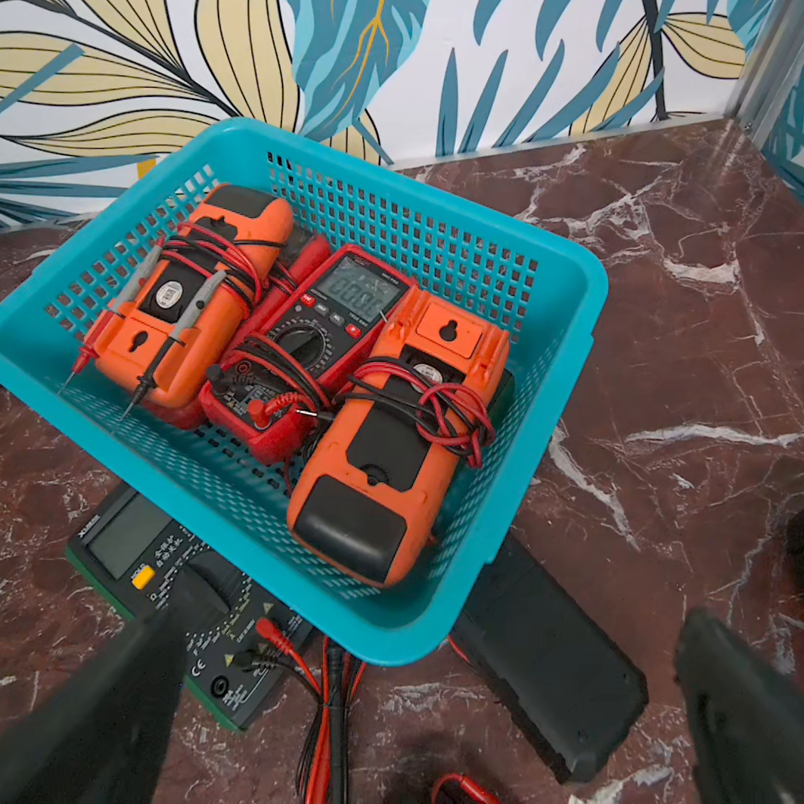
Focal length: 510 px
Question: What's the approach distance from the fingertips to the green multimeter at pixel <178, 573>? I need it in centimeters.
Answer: 17 centimeters

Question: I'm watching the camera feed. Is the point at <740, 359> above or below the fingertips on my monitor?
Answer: Above

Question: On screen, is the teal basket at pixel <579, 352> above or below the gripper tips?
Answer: Above

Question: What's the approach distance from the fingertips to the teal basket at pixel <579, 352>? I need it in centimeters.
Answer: 21 centimeters

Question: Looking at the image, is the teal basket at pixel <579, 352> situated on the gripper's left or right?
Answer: Right

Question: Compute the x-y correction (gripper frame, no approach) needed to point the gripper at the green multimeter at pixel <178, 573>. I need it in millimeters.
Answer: Left by 156 millimeters, down by 179 millimeters

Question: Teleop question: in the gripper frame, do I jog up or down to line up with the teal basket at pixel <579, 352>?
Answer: Down

